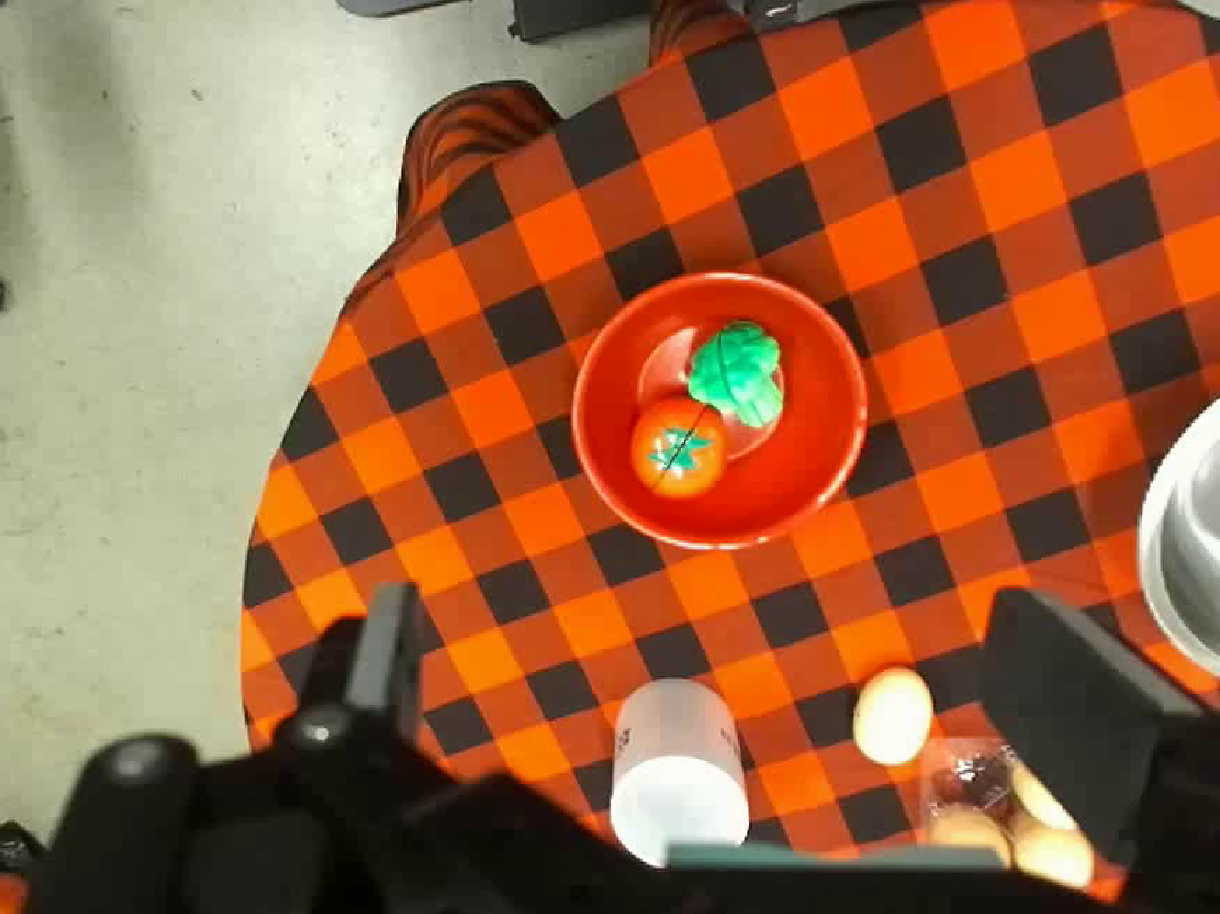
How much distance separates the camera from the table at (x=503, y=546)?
70.9 cm.
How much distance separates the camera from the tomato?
63.1 cm.
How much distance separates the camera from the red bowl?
61.9 cm.
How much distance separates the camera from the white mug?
64.7 cm.
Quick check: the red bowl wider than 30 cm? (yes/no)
No.
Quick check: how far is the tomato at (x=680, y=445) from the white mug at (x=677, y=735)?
18.3 cm.
